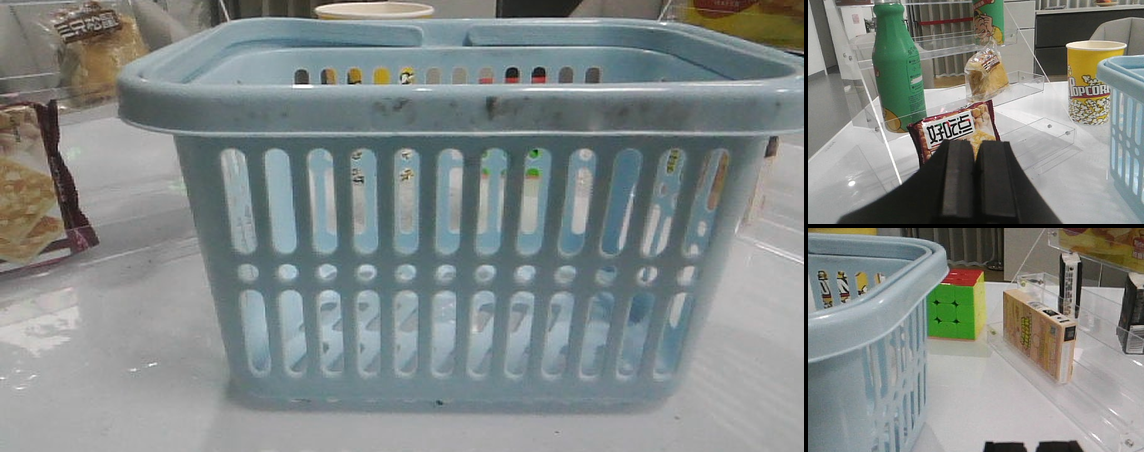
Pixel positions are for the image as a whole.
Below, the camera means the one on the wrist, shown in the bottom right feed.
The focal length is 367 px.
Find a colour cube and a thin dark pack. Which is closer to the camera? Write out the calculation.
Colour cube: at (957, 304), depth ≈ 56.5 cm
Thin dark pack: at (1070, 283), depth ≈ 46.2 cm
Comparison: 46.2 < 56.5
Closer to the camera: thin dark pack
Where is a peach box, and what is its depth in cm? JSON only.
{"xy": [1039, 334], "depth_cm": 48.3}
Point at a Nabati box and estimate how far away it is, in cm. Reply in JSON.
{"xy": [1124, 230], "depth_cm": 43.7}
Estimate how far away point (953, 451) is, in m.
0.369
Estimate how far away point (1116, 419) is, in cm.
42.5
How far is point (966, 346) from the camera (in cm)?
57.7
